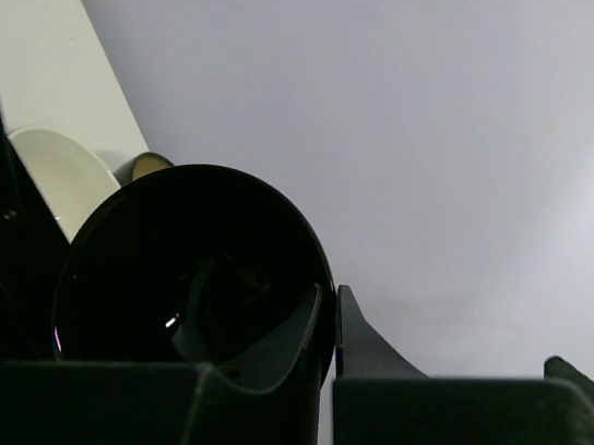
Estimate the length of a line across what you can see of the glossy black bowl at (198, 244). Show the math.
True size ≈ 10.0 cm
Opposite edges: (68, 258), (329, 273)
Size in the image = √((329 − 68)² + (273 − 258)²) = 261 px
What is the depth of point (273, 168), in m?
0.583
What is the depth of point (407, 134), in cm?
56.4
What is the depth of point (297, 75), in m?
0.554
